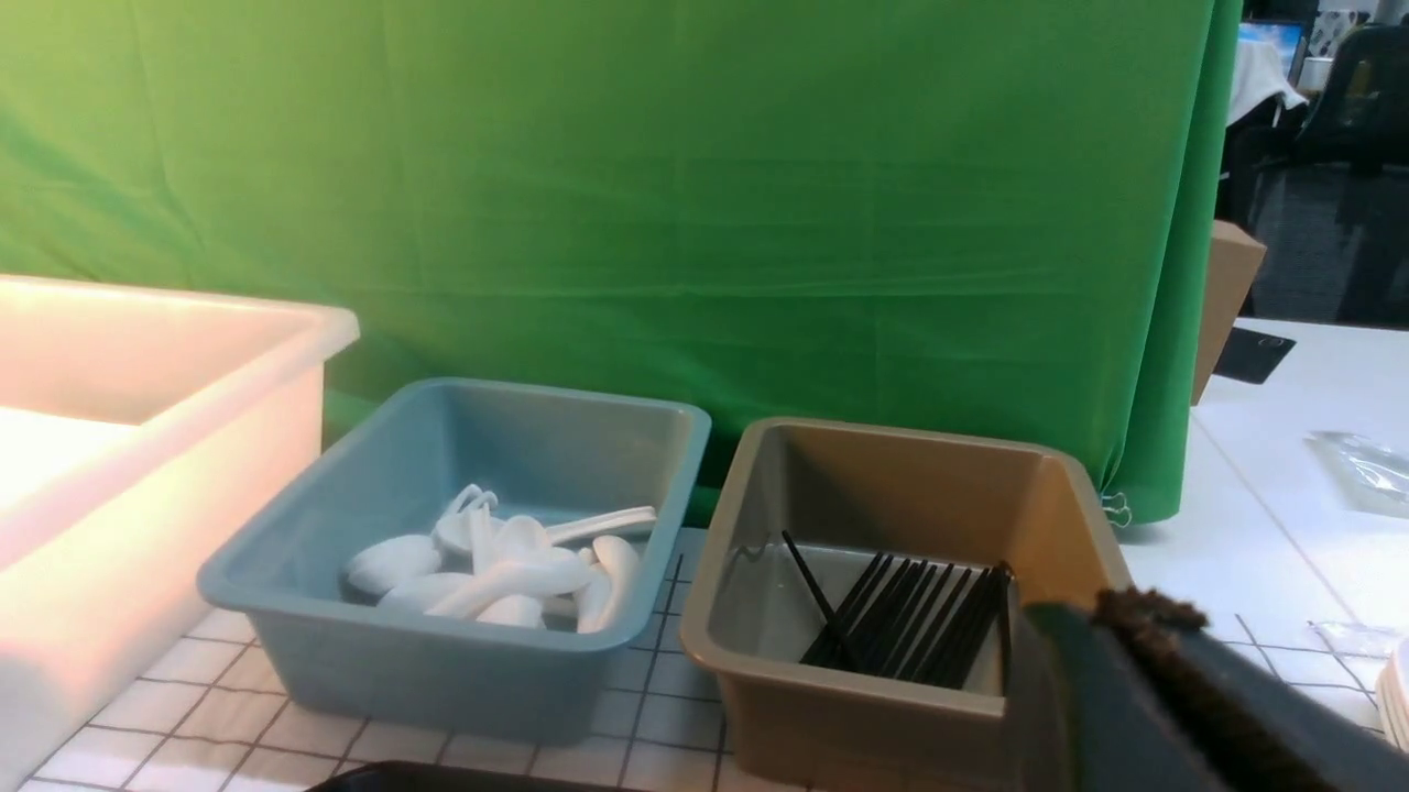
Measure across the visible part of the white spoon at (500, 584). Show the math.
Actual size ≈ 8.7 cm
Edge pixels: (443, 599), (584, 563)
Apparent size = √((584 - 443)² + (599 - 563)²) = 146 px
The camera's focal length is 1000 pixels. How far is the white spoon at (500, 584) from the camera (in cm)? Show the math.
Depth = focal length × actual size / apparent size = 1000 × 8.7 / 146 = 59.6 cm
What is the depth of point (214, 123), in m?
0.70
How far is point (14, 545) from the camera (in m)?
0.44
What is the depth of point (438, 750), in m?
0.53
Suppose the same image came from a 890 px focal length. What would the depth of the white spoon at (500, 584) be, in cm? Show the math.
Depth = focal length × actual size / apparent size = 890 × 8.7 / 146 = 53.0 cm
